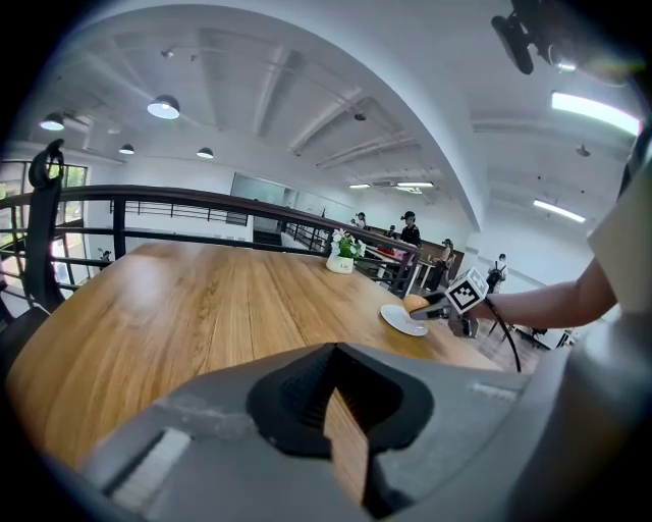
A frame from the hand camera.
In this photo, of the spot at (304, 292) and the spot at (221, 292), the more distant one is the spot at (304, 292).
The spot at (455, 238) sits 12 feet from the camera.
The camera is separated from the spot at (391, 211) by 17 feet.
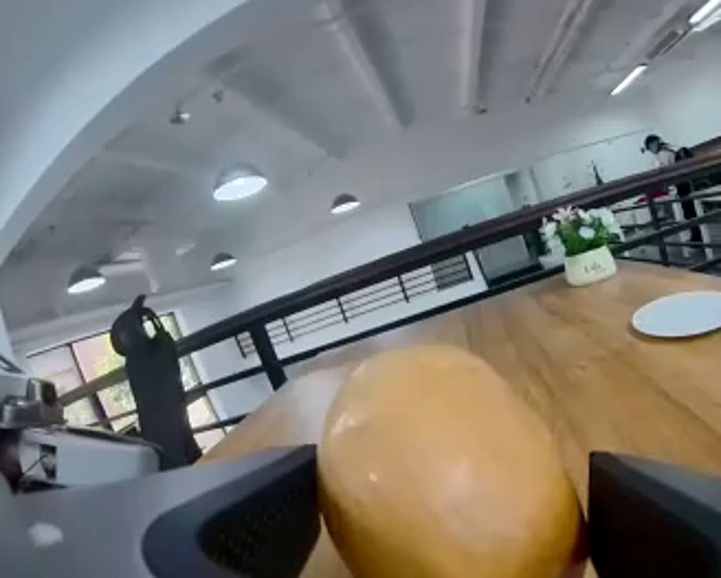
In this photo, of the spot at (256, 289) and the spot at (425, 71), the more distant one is the spot at (256, 289).
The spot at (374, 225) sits 21 feet from the camera.
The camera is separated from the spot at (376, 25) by 11 feet.
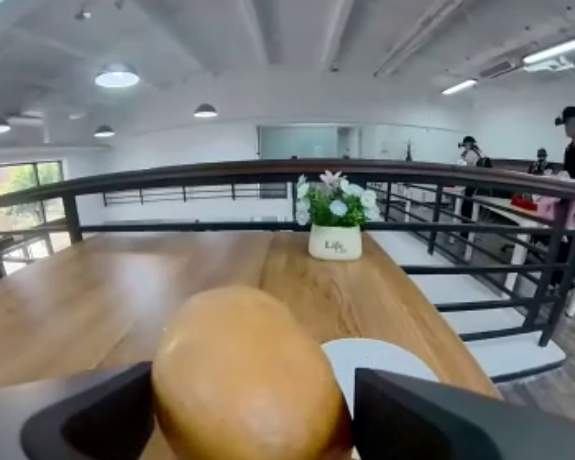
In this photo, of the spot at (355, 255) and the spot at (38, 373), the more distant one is the spot at (355, 255).
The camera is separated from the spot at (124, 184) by 3 feet.
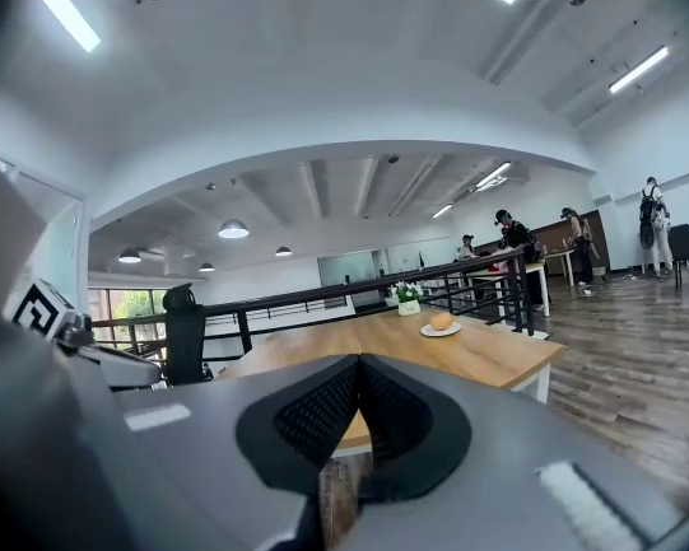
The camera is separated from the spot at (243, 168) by 5 feet.
